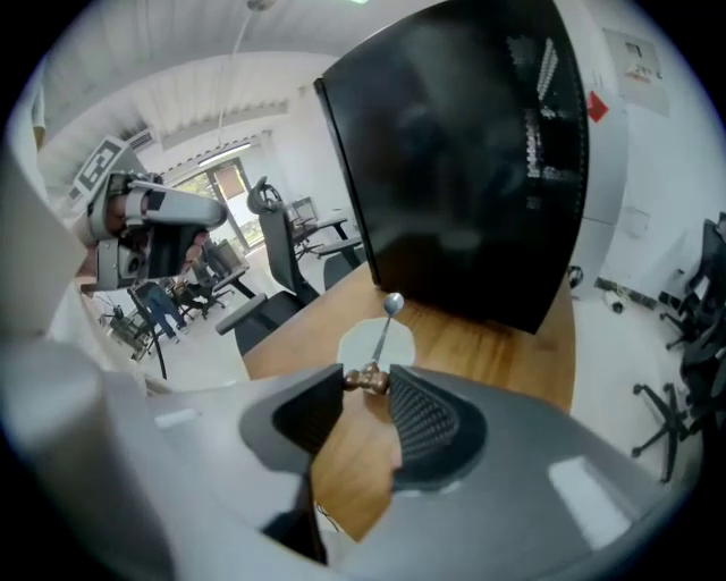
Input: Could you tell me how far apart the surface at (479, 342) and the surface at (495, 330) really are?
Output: About 0.042m
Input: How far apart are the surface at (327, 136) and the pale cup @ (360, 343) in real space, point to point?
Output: About 3.236m
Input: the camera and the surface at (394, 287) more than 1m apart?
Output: No
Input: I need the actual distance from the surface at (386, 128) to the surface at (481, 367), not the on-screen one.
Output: About 0.387m
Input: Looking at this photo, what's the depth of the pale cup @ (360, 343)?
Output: About 0.250m
